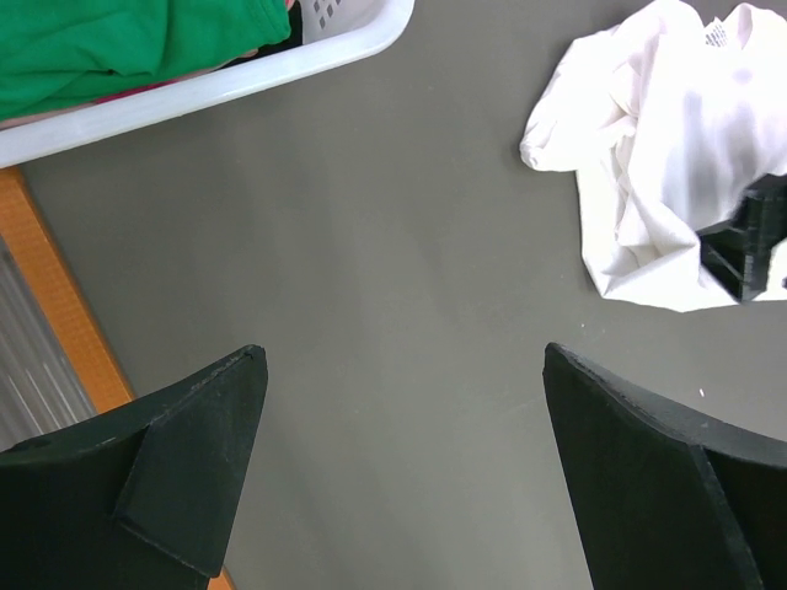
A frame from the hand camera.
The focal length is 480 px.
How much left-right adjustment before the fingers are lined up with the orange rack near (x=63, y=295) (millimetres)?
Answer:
Left 205 millimetres.
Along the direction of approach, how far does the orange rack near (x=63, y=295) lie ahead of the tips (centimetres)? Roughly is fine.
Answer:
10 centimetres.
